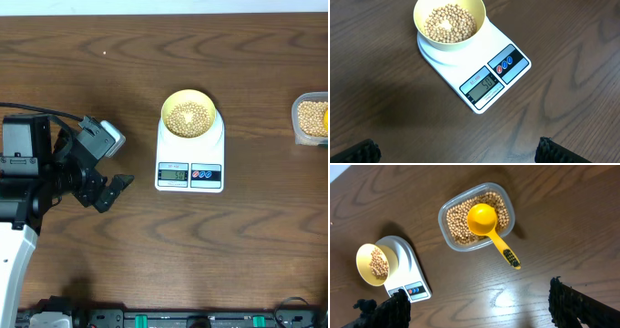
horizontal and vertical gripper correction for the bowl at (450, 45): 13 mm to the left; 22 mm up
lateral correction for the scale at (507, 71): 94 mm to the right
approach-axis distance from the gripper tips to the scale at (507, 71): 228 mm
